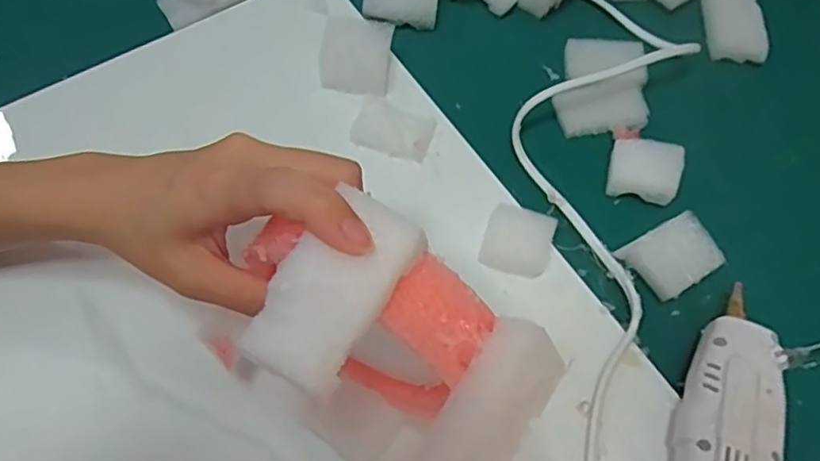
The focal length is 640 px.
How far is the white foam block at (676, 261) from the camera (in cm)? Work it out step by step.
Edges: (641, 277), (708, 232)
Physical span: about 4.0 cm
Span in the image = sqrt((708 - 641)^2 + (277 - 232)^2) = 81 px
Distance from the camera = focal length * physical span / span in the image = 640 * 4.0 / 81 = 31.6 cm
